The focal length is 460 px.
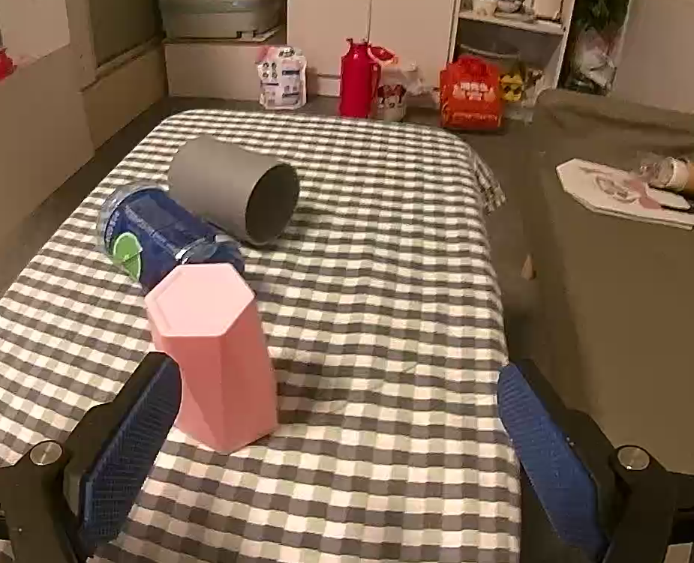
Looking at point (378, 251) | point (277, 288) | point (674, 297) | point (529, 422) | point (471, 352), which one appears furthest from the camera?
point (674, 297)

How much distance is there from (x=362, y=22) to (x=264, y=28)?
42.6cm

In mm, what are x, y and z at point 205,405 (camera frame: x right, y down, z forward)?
(-71, 64, 221)

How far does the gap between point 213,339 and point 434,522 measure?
150 millimetres

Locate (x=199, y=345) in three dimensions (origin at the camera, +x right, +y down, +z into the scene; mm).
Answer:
(-65, 29, 197)

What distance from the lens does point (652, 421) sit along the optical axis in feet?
1.587

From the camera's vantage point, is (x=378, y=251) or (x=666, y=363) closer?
(x=378, y=251)

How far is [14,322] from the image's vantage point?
299mm

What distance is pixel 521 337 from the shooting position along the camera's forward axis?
937 millimetres

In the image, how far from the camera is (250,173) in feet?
1.132

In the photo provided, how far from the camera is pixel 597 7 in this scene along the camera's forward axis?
1.490m

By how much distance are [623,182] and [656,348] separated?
49.3cm

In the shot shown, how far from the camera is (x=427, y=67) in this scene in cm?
176.6

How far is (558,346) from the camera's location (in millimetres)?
685

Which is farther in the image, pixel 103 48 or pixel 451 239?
pixel 103 48

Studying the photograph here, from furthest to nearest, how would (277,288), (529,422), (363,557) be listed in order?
(277,288) → (363,557) → (529,422)

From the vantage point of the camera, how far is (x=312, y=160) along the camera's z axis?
0.495m

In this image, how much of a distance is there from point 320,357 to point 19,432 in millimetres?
213

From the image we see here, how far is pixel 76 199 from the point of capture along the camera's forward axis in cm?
129.0

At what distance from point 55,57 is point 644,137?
5.641ft

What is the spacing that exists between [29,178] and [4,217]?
156 mm

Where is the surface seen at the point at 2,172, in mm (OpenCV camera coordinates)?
(-1016, -294, 1059)

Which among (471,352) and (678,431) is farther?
(678,431)
